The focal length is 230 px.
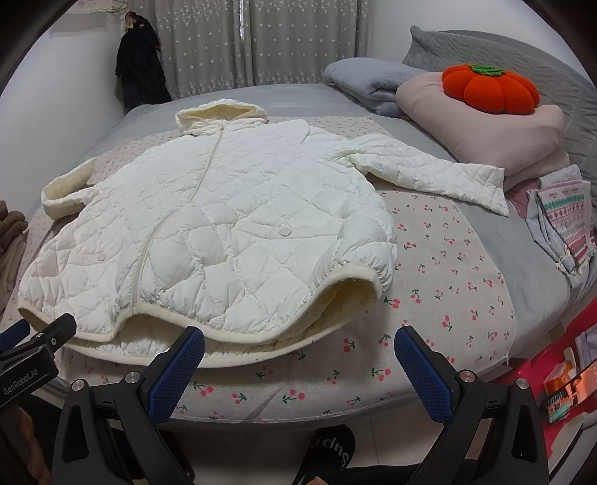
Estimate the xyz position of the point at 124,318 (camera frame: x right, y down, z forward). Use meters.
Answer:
(-0.135, 0.045, 0.136)

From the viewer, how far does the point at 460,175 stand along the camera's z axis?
0.333 metres

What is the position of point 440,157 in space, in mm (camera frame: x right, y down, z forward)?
(361, -261, 458)

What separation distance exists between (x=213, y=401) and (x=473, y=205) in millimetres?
462

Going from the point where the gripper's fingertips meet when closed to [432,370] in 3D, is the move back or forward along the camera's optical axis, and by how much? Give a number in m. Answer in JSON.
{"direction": "back", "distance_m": 0.061}

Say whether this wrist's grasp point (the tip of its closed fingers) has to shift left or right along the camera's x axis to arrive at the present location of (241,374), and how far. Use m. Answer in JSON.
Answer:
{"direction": "left", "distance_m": 0.046}

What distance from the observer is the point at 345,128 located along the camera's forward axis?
53.4 centimetres

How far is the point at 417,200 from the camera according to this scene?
0.303 metres

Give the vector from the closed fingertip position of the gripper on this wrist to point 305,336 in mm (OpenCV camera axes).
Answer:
(3, 14, 15)

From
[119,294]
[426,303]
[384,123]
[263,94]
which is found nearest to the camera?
[119,294]

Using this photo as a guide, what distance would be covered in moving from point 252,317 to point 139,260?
0.104 m

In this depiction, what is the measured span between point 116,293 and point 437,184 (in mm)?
448

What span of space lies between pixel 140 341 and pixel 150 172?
0.339 metres

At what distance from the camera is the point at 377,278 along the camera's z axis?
10.9 cm

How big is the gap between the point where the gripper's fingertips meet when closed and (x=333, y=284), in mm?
31

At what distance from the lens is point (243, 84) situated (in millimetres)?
1771

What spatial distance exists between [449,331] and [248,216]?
247mm

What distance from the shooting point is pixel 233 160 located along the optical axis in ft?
1.166

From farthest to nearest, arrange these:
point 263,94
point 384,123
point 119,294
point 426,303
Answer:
point 263,94 > point 384,123 > point 426,303 > point 119,294

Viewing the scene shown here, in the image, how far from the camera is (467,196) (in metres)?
0.308

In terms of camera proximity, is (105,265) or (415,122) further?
(415,122)

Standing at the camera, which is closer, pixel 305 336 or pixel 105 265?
pixel 305 336

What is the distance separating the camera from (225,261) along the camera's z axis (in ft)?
0.644

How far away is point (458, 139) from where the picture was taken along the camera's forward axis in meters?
0.434

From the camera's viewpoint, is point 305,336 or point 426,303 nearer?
point 305,336

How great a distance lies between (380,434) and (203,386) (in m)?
0.477

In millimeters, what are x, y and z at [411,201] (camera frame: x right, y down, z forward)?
(166, -86, 300)
